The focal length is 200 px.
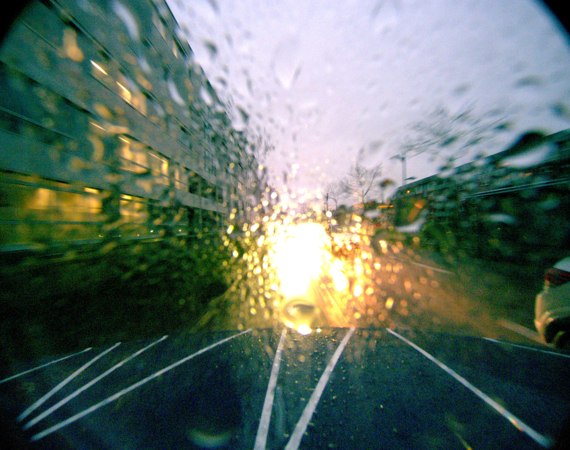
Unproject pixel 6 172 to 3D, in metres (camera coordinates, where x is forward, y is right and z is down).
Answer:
(6.70, -9.37, -1.84)

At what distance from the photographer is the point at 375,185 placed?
24.6 m

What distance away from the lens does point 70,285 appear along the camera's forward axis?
4690 mm

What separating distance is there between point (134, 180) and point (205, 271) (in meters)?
9.99

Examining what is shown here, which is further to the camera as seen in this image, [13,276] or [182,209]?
[182,209]

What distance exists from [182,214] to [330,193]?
25745 millimetres

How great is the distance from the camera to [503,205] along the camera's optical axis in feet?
25.6

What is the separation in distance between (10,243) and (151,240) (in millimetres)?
7180

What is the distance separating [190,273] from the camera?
6061 mm

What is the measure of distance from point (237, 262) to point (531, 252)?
776 cm

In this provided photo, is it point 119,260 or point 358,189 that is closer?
point 119,260

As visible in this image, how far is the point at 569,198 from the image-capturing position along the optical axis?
19.5 feet

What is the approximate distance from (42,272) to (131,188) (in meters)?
7.68

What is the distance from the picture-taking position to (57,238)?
8295 mm

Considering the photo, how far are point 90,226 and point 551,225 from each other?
718 inches

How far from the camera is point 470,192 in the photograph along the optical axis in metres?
48.0

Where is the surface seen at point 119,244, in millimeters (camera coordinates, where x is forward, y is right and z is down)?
(10962, -9135, 916)

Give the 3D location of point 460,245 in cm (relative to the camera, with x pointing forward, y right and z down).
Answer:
(962, 839, 86)

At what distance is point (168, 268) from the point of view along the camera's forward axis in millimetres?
6494

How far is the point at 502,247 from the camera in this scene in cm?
246

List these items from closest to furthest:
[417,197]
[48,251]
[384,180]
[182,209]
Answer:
1. [48,251]
2. [182,209]
3. [384,180]
4. [417,197]

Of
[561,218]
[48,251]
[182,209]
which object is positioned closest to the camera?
[561,218]

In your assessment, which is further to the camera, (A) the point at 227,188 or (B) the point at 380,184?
(A) the point at 227,188
